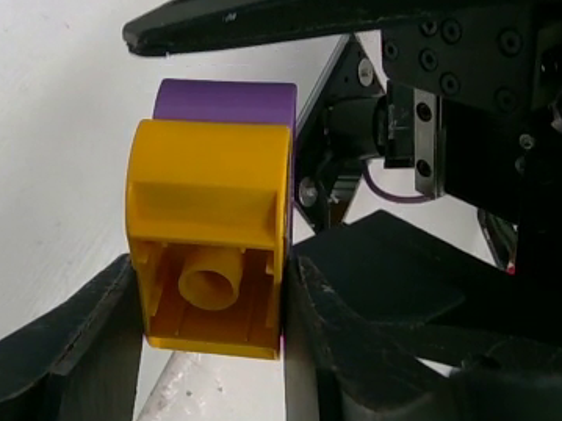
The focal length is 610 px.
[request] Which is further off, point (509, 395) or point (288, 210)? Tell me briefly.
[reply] Looks like point (288, 210).
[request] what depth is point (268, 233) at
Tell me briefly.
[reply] 121 millimeters, roughly.
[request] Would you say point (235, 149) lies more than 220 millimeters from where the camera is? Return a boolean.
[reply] False
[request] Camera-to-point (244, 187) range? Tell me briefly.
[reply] Around 117 millimeters.
